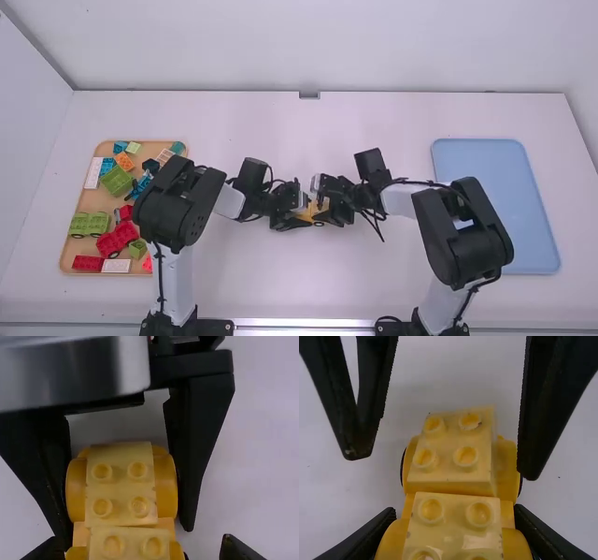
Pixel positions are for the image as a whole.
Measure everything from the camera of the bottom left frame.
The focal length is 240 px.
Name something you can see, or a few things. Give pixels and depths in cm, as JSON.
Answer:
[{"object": "car", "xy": [129, 559], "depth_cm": 9.2}]

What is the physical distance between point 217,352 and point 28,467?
0.089m

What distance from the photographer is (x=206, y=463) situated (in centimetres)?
11.1

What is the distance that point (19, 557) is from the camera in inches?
4.98

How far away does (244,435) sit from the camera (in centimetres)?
16.7

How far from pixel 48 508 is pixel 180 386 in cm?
8.1

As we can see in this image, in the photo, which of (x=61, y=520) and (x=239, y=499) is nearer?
(x=61, y=520)

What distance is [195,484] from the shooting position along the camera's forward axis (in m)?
0.114

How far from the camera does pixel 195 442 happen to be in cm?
10.5

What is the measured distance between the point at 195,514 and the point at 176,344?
3.23 inches

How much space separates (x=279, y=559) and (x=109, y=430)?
12.9 cm

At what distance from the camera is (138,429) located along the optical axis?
16.7 centimetres

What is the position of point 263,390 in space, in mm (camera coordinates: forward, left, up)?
(186, -86, 43)

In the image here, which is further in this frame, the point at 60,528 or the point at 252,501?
the point at 252,501

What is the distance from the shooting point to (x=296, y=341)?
0.212 meters

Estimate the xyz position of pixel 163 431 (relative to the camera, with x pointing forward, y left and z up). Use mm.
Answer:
(167, -10, 11)

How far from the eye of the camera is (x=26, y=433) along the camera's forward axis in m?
0.093

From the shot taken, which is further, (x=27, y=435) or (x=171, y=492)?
(x=171, y=492)
